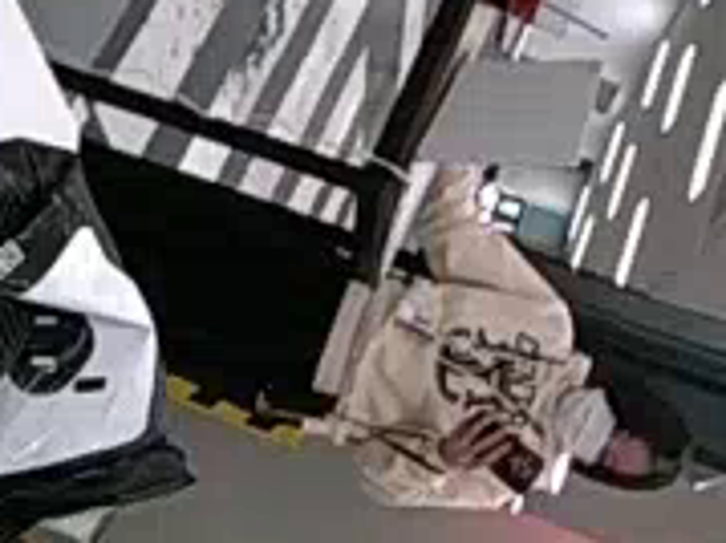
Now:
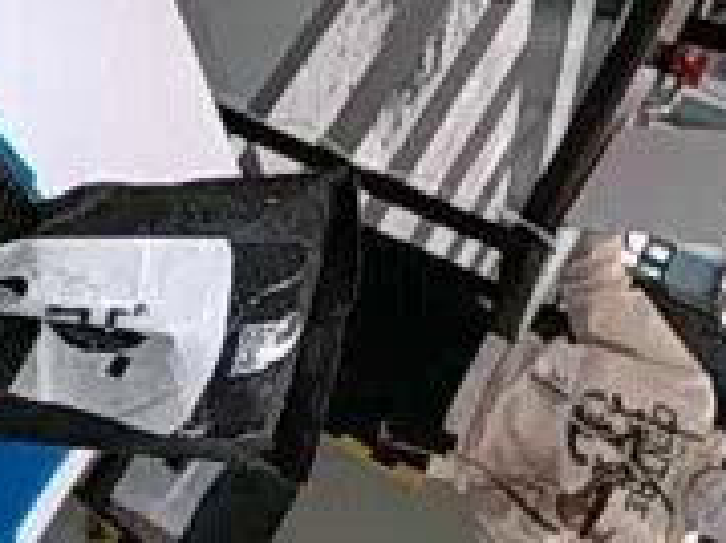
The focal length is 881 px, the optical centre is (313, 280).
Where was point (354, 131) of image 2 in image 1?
[203, 95]
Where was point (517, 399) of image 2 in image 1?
[384, 346]
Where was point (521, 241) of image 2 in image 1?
[374, 180]
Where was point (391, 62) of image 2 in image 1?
[234, 24]
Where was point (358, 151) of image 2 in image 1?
[211, 111]
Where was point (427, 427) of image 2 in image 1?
[302, 391]
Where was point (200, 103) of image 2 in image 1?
[8, 12]
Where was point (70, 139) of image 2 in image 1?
out of view
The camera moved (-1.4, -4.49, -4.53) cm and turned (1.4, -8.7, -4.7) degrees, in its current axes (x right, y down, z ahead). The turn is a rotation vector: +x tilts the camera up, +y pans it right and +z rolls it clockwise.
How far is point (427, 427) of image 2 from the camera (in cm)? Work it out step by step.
Match in image 1: (302, 391)
Lens distortion: small
Corrected for the turn = (302, 391) rotated by (-1.4, 8.7, 4.7) degrees = (426, 418)
Disparity in y = 418 - 427 = -9 px, too small to triangulate
Estimated depth ≈ 191.1 cm
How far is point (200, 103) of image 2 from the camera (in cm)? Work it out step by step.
Match in image 1: (8, 12)
Lens distortion: small
Corrected for the turn = (8, 12) rotated by (-1.4, 8.7, 4.7) degrees = (174, 27)
Disparity in y = 27 - 103 = -76 px
Pixels from centre = 27 - 280 = -253 px
Depth = (focal length * move down - pixels from centre * move ahead) / disparity = (881 * (-4.49) - (-253) * (-4.53)) / (-76) = (-3955.69 - 1146.09) / (-76) = -5101.78 / (-76) = 67.1 cm
